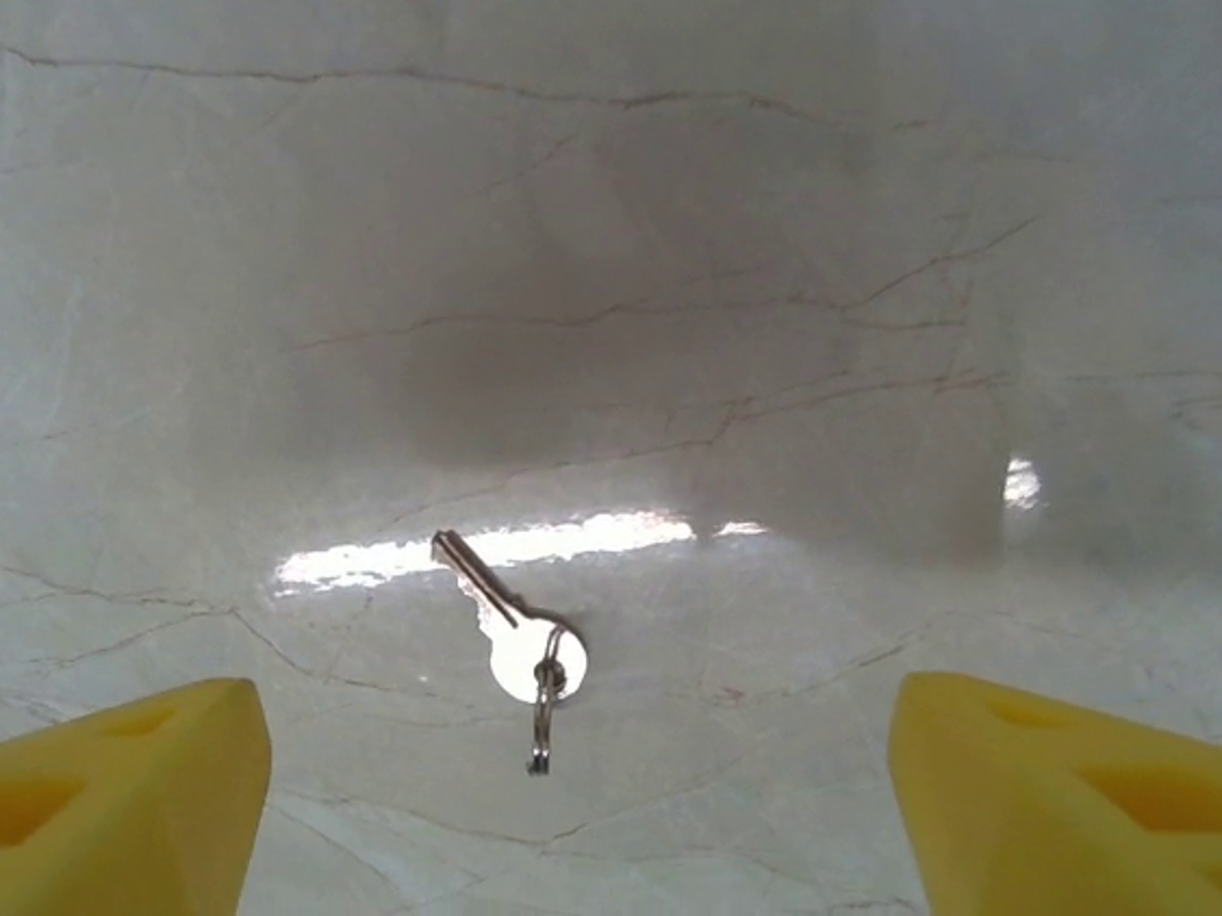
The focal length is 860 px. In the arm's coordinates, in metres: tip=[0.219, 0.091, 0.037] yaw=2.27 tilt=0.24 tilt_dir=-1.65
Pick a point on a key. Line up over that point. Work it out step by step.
Key: pixel (504, 624)
Going straight down, the gripper lands at: (610, 587)
Error right in the picture: about -0.016 m
Error up in the picture: about -0.007 m
Picture right, in the arm's axes = (cos(yaw), sin(yaw)) = (cos(2.27), sin(2.27)) = (-0.644, 0.765)
Picture up, in the arm's axes = (-sin(yaw), cos(yaw)) = (-0.765, -0.644)
Move = error right * picture right + error up * picture up = -0.016 * (-0.644, 0.765) + (-0.007) * (-0.765, -0.644) = (0.016, -0.008) m
New position = tip + move = (0.219, 0.091) + (0.016, -0.008) = (0.235, 0.083) m
Distance to move = sqrt(0.016^2 + (-0.008)^2) = 0.018 m
Lined up before moving (within 0.02 m)? 0.018 < 0.02, so yes
